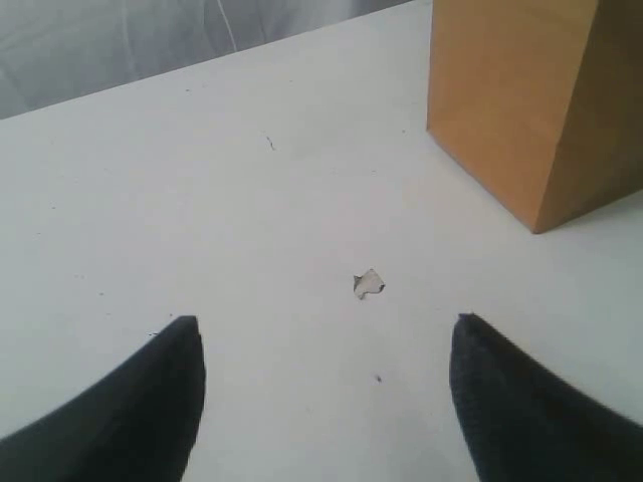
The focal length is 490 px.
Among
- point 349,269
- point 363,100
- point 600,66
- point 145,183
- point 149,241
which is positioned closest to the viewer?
point 600,66

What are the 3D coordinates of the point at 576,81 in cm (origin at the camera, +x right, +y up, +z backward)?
(13.2, 7.1, -25.8)

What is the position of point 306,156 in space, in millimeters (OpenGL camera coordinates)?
(-12, 58, -457)

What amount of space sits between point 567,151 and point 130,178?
38.1cm

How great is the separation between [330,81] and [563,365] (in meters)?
0.40

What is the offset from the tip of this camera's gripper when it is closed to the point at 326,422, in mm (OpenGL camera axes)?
(1, -74, -139)

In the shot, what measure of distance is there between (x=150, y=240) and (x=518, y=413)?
14.22 inches

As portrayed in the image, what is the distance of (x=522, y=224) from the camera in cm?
34.3

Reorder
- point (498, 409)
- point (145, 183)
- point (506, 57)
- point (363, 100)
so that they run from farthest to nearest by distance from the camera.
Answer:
point (363, 100)
point (145, 183)
point (506, 57)
point (498, 409)

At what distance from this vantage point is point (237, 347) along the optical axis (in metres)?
0.30

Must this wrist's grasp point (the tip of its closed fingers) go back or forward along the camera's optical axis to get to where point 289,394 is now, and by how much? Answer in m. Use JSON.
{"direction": "forward", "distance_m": 0.155}

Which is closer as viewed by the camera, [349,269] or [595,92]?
[595,92]

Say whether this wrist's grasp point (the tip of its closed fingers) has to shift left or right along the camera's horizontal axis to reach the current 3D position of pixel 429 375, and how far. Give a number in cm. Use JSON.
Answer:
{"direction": "right", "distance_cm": 5.8}

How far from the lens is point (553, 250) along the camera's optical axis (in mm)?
321

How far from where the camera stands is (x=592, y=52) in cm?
25.2

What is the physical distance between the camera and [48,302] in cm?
36.6

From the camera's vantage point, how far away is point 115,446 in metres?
0.07

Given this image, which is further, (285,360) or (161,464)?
(285,360)

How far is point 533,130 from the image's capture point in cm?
29.5

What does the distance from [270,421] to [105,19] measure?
0.64 m

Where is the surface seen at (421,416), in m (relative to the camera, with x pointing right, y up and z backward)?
(0.051, -0.100, -0.252)

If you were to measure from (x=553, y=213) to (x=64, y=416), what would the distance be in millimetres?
315

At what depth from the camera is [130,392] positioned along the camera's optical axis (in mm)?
83

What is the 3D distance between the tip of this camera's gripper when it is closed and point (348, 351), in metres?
0.17

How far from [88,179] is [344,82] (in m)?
0.29

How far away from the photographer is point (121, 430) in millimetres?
75

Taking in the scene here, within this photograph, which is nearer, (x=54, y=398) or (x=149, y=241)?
(x=54, y=398)
